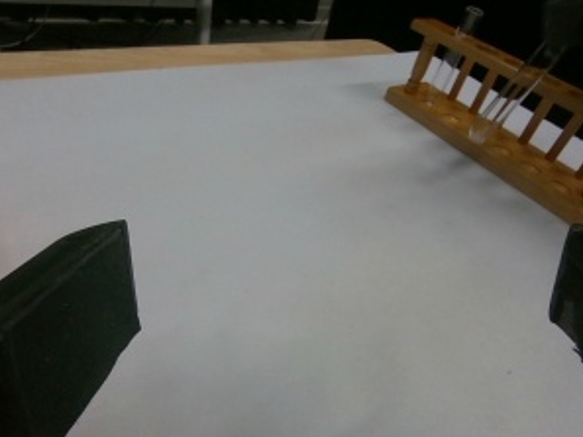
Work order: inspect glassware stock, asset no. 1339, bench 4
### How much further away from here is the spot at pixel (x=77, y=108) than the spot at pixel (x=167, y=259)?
9.2 cm

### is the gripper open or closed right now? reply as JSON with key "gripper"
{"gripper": "open"}

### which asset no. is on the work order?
1339

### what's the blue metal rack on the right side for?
It's brown wood, not blue metal; looks like it's for test tubes.

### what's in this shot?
A wrist-camera view of a white-covered table with a wooden rack holding clear glass tubes at the upper right, and dark gripper fingers at the left and right edges.

